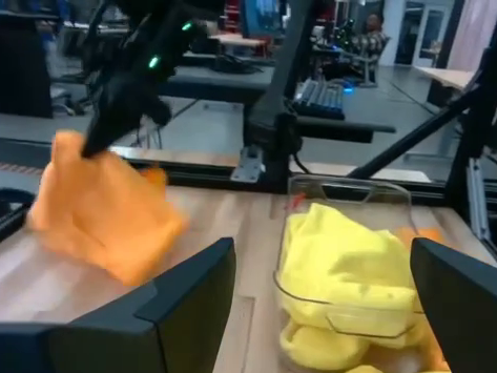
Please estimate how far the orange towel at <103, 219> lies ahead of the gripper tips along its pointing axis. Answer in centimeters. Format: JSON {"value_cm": 27.4}
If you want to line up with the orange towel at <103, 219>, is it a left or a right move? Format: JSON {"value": "left"}
